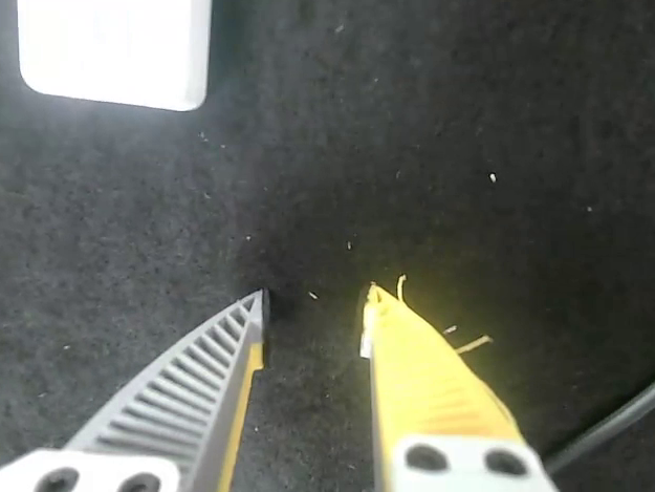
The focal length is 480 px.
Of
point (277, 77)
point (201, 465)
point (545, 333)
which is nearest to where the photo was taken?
point (201, 465)

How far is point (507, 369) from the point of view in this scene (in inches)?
5.84

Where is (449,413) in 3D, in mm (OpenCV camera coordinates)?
(22, 31, 89)

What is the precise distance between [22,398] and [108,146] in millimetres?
91

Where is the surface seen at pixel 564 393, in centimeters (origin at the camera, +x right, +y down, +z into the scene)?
(7.3, 4.6, 15.1)

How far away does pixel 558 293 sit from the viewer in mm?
140

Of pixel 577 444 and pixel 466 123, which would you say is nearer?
pixel 466 123

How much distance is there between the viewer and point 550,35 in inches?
4.67

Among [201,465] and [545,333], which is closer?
[201,465]

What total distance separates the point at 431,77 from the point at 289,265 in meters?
0.06

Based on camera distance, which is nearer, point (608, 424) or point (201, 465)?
point (201, 465)

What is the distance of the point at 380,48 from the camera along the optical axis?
12.0 centimetres

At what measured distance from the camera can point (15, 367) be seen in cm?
15.2

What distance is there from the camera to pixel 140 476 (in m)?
0.07

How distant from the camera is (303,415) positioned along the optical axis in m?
0.15

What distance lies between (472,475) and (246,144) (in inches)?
3.68

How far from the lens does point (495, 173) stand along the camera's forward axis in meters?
0.13

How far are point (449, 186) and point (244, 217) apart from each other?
0.06m

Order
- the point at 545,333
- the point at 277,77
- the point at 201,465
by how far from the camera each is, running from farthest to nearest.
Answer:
the point at 545,333, the point at 277,77, the point at 201,465

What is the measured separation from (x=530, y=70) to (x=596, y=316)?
0.07 meters

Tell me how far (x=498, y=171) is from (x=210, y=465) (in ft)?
0.33

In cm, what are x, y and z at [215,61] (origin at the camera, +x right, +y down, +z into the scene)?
(-2.9, -4.7, 12.1)

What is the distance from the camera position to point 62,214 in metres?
0.14
